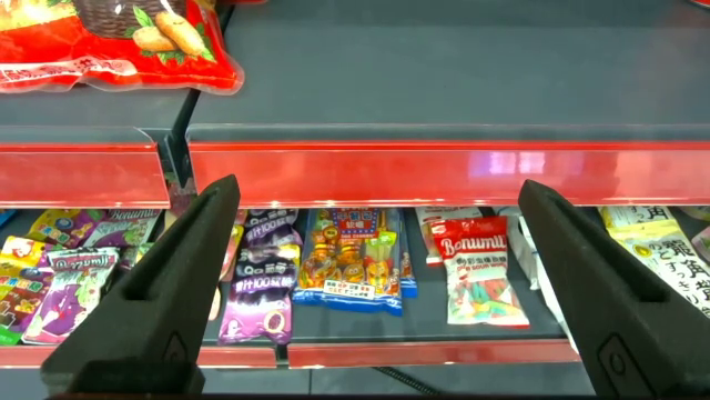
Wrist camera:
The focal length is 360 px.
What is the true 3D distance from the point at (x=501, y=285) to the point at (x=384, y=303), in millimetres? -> Around 184 millimetres.
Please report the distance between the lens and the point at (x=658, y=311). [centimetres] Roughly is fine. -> Around 7 centimetres.
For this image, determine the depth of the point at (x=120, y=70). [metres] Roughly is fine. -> Around 0.22 metres.
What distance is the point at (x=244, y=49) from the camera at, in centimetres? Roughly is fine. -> Around 25 centimetres.
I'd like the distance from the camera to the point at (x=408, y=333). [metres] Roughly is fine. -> Around 0.52 metres.
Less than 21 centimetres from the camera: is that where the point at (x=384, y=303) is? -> No.
